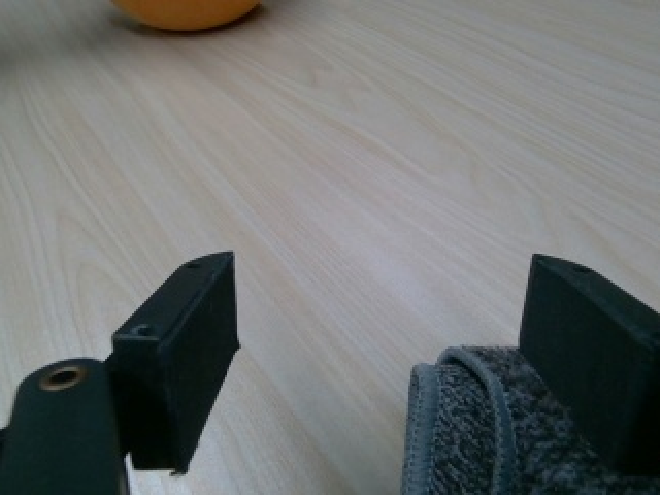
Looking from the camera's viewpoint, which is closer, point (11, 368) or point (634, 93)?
point (11, 368)

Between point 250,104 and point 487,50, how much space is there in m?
0.167

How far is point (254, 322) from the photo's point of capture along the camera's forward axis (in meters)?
0.175

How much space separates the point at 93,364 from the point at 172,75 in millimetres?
288

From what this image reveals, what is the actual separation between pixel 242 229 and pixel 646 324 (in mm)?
168

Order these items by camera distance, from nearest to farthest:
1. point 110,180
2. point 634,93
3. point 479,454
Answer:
point 479,454, point 110,180, point 634,93

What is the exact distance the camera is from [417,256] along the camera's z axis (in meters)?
0.191

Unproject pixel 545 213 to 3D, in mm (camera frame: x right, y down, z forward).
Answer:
(99, -16, 203)

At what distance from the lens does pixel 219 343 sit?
88 mm

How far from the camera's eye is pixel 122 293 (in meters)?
0.189

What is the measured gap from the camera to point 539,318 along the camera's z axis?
0.304ft

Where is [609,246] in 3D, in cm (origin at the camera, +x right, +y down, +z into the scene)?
(11.9, 0.0, 18.9)

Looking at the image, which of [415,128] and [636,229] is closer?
[636,229]

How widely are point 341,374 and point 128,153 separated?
17.9 centimetres

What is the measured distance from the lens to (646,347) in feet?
0.214

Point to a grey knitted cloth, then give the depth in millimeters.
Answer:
(477,434), 121 millimeters

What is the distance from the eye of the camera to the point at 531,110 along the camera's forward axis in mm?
257

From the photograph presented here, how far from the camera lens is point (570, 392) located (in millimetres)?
82
